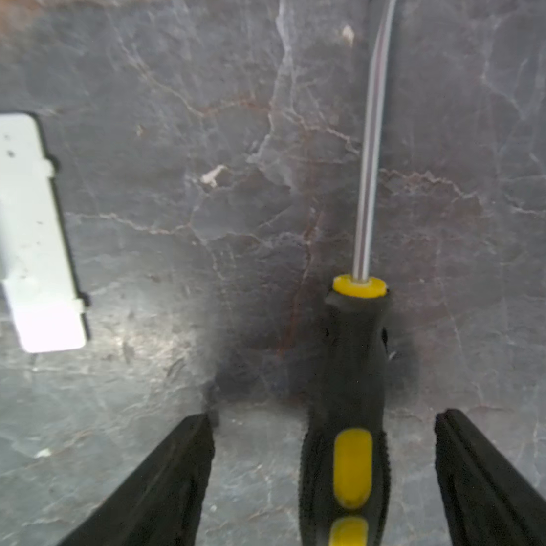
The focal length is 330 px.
Estimate the left/right move needed to align the gripper with the screwdriver at (344, 456). Use millimetres. A rough figure will do.
=> Right 5 mm.
